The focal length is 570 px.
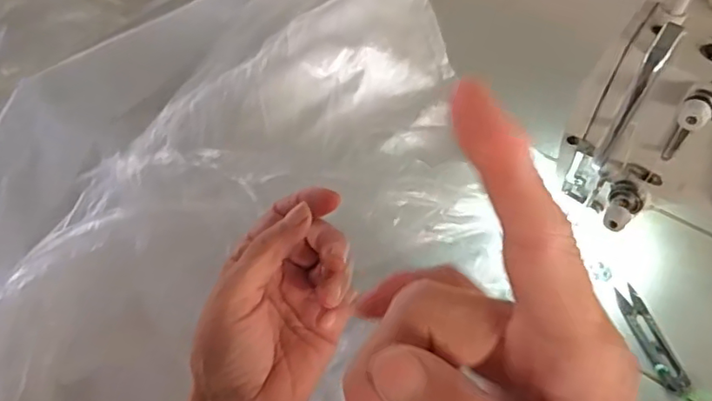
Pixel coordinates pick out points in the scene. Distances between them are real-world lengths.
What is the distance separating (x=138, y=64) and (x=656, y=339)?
55.1 centimetres

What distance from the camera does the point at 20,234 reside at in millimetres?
595

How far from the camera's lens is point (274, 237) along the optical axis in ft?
0.93

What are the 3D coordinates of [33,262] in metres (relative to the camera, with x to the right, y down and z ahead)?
(-0.281, 0.054, 0.510)

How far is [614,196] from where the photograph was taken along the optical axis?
0.41 meters

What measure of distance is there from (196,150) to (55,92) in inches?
7.65

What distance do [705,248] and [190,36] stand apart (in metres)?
0.56

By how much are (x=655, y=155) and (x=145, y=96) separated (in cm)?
46.7

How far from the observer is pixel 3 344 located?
0.52m

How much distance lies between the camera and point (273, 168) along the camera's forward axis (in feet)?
1.62

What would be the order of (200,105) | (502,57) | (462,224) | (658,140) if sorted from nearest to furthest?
1. (658,140)
2. (462,224)
3. (200,105)
4. (502,57)

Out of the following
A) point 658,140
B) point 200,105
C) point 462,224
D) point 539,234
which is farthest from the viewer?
point 200,105

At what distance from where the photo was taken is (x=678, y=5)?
0.36 meters

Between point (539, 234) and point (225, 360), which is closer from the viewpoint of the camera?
point (539, 234)

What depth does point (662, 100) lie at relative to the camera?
35.2 cm

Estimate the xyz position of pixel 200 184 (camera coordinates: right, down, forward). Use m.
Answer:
(-0.133, -0.013, 0.495)

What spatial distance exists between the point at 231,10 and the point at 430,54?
23.1 cm

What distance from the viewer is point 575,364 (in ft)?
0.45

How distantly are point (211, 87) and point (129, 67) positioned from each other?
115 mm

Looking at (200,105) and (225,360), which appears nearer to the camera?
(225,360)

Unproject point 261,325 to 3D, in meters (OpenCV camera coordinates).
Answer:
(-0.046, 0.061, 0.281)

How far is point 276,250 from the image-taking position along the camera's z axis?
282mm
